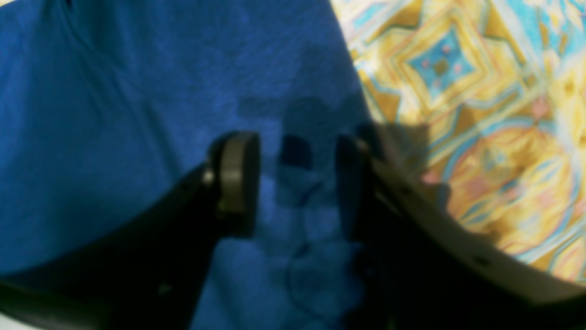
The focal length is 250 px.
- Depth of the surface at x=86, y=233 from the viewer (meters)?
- The surface at x=86, y=233 sits about 0.192 meters away.
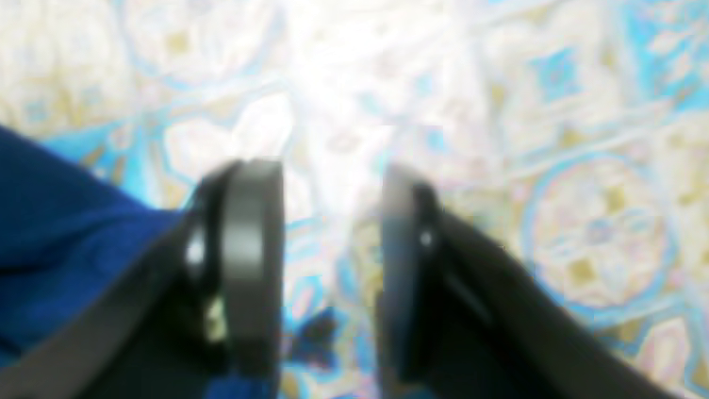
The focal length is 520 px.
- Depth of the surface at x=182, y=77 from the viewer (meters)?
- The surface at x=182, y=77 sits about 0.268 meters away.
